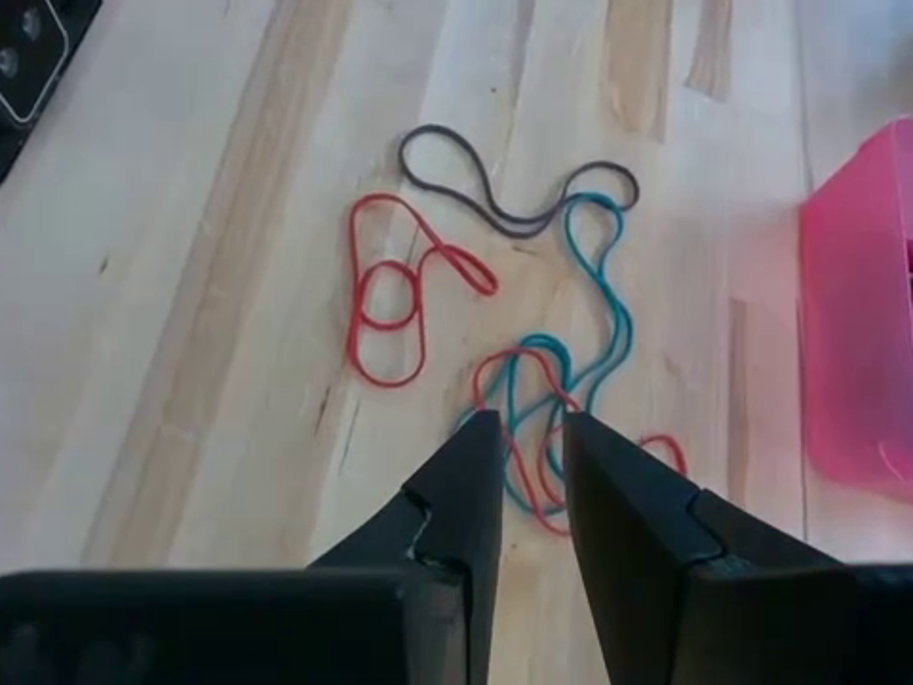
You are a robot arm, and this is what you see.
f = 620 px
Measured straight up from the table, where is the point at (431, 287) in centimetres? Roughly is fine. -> Its height is 0 cm.
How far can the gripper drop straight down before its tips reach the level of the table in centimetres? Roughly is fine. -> The tips are 14 cm up.
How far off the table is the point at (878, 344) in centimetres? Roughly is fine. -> It's 5 cm up.
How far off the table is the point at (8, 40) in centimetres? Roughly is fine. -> Its height is 4 cm.
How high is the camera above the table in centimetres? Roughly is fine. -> It's 24 cm up.
